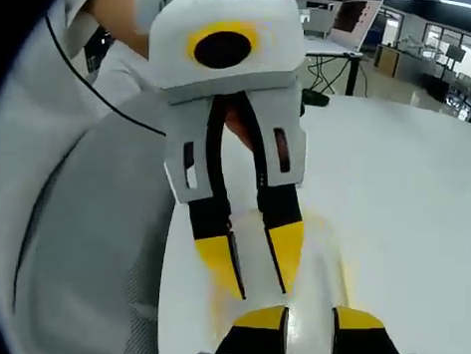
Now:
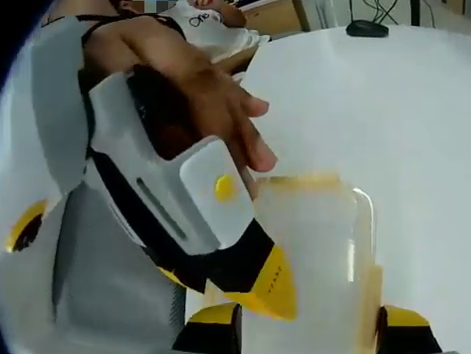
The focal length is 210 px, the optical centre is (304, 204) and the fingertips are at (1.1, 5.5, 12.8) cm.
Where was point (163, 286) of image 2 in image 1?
[115, 318]
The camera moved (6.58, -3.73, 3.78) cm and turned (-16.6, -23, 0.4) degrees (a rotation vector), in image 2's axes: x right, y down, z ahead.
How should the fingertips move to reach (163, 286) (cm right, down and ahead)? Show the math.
Match in image 1: (115, 318)
Lens distortion: too large to triangulate
Depth by eye ≈ 21.7 cm
Right of the camera ≈ -18.7 cm
Down from the camera ≈ 10.9 cm
From the fingertips = (right, down, depth) - fingertips = (-18.7, 10.9, 21.7) - (1.1, 5.5, 12.8) = (-19.8, 5.4, 8.9) cm
Between the fingers? no
